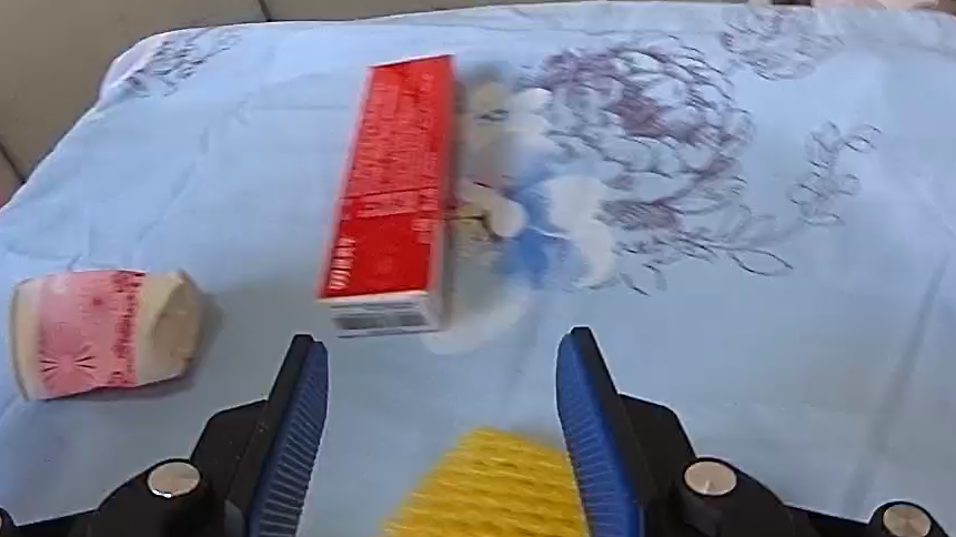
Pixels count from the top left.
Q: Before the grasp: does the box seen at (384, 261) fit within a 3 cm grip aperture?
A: Nope
